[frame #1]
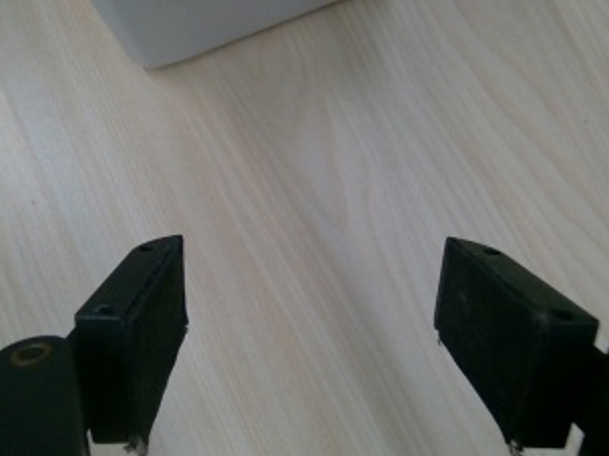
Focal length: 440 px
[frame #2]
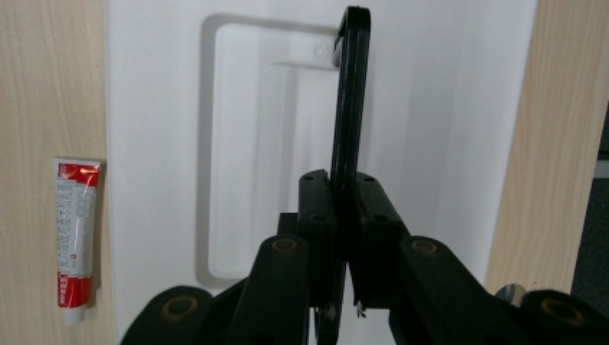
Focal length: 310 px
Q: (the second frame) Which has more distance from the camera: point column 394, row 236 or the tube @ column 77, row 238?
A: My answer is the tube @ column 77, row 238.
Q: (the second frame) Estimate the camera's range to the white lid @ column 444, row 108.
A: It's 29.5 centimeters away.
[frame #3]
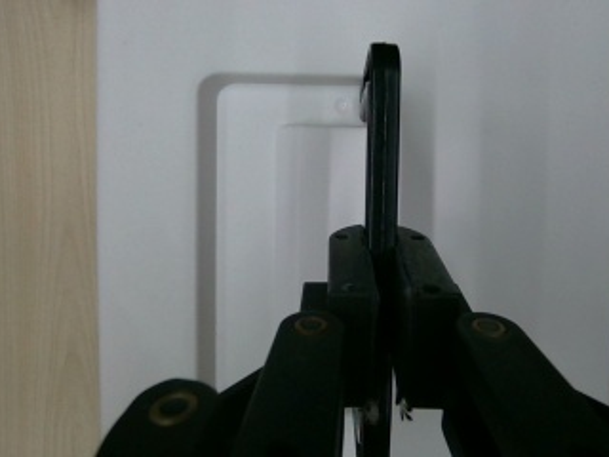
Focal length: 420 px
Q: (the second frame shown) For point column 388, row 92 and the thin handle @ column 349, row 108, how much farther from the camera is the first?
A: 19.3 centimeters, approximately.
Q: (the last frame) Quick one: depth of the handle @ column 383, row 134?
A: It's about 8.8 centimeters away.
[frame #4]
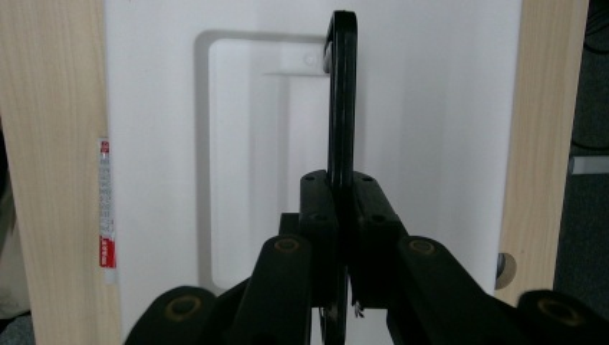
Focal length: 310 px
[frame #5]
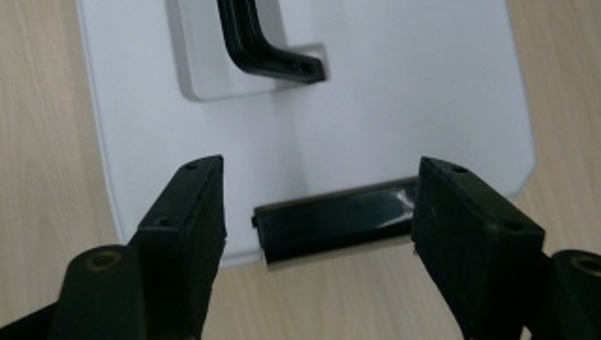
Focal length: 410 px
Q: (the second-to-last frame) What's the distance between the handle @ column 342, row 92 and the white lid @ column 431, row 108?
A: Looks like 9.7 centimeters.
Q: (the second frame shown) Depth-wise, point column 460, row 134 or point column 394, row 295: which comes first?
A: That would be point column 394, row 295.
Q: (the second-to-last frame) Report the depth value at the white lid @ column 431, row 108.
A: Around 16.7 centimeters.
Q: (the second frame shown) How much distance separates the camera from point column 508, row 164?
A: About 32.2 centimeters.
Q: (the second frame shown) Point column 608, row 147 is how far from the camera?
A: Approximately 109.1 centimeters.
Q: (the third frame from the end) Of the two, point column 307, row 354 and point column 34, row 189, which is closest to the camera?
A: Going with point column 307, row 354.
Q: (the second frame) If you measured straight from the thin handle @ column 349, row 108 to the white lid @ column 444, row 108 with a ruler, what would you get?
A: Somewhere around 24.2 centimeters.
